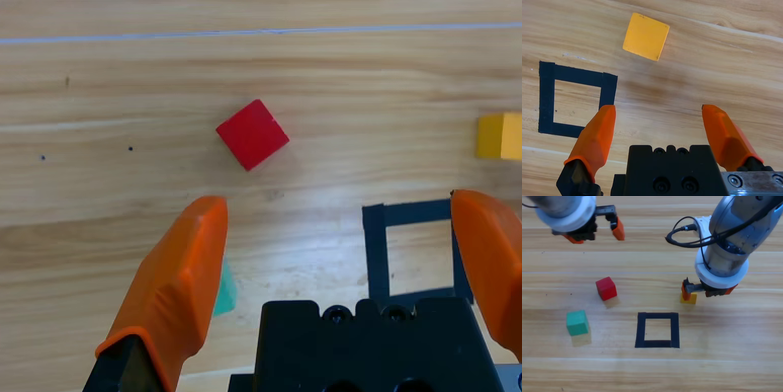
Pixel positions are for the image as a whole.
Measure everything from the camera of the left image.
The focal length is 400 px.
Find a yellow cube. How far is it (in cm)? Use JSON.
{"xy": [512, 136], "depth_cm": 32.6}
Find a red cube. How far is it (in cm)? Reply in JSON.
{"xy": [254, 134], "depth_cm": 29.6}
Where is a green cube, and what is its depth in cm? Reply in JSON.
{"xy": [226, 289], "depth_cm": 30.3}
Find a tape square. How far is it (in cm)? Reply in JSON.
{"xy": [375, 253], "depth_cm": 35.6}
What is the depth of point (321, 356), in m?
0.068
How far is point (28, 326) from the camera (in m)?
0.318
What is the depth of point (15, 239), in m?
0.313
